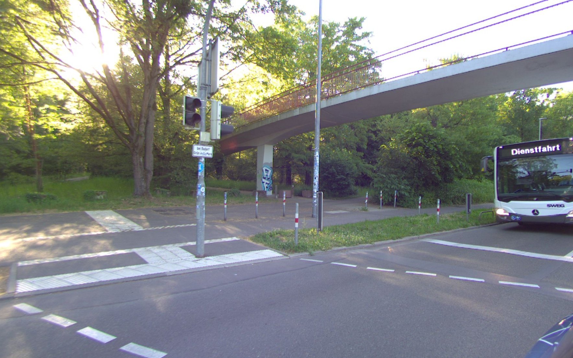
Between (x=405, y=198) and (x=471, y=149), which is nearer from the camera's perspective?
(x=405, y=198)

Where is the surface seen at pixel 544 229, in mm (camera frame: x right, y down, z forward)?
(8562, 1630, 10535)

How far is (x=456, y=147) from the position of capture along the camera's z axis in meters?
19.5

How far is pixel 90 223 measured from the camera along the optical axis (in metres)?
9.51

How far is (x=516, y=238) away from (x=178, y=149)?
18.3m

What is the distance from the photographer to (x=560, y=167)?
399 inches

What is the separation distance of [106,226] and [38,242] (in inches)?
87.0

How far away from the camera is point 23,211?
11461 millimetres

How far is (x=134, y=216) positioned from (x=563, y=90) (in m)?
54.7

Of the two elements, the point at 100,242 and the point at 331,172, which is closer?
the point at 100,242

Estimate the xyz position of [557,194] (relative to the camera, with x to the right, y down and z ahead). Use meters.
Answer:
(8.42, 0.46, 9.85)

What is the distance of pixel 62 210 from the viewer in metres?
11.9

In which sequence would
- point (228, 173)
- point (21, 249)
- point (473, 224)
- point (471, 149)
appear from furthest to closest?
point (228, 173)
point (471, 149)
point (473, 224)
point (21, 249)

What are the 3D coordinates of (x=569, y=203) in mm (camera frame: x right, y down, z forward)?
(8627, 725, 9643)

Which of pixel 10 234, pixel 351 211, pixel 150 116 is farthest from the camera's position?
pixel 150 116

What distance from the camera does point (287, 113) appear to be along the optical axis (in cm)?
1966

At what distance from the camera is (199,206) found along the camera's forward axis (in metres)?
14.7

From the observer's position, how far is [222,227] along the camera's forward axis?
9.48 meters

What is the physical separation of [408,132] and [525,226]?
11145 millimetres

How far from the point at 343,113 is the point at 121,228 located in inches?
512

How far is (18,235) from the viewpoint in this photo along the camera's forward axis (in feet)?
25.2

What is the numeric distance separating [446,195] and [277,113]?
1159 centimetres

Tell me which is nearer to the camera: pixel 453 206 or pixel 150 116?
pixel 150 116
